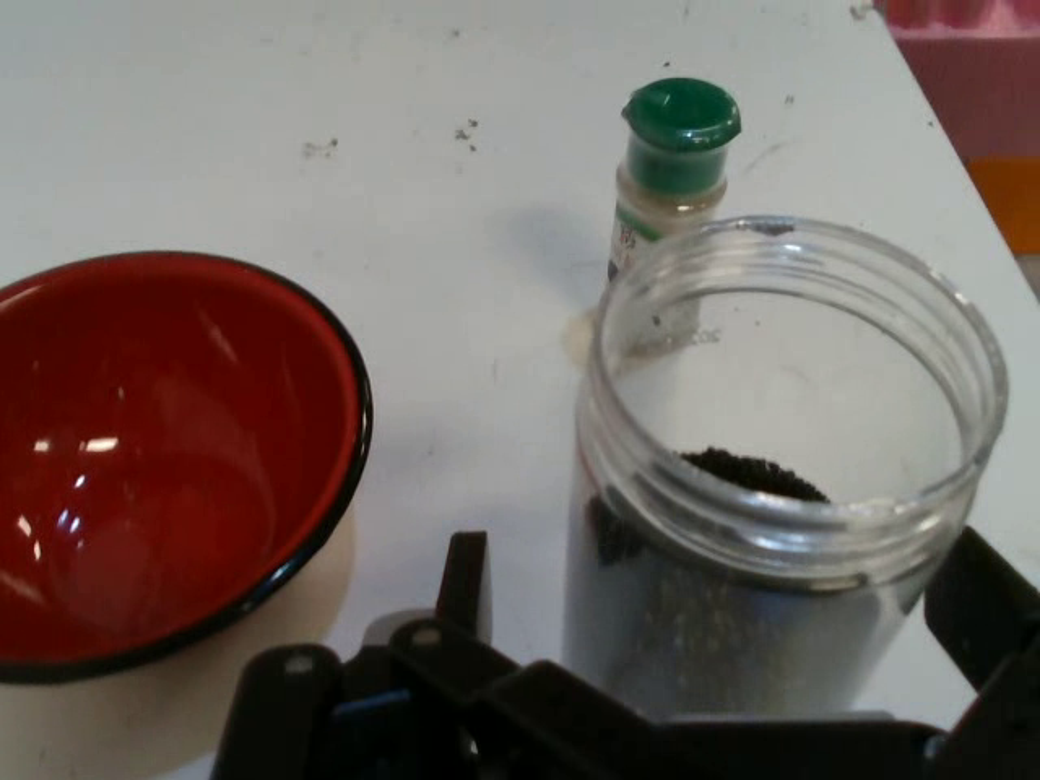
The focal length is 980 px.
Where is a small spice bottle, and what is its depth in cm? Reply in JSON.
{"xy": [684, 121], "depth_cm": 31.7}
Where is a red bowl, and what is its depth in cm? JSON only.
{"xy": [186, 398], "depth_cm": 35.2}
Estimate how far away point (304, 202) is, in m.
0.452
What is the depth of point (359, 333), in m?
0.399
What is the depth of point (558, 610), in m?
0.319
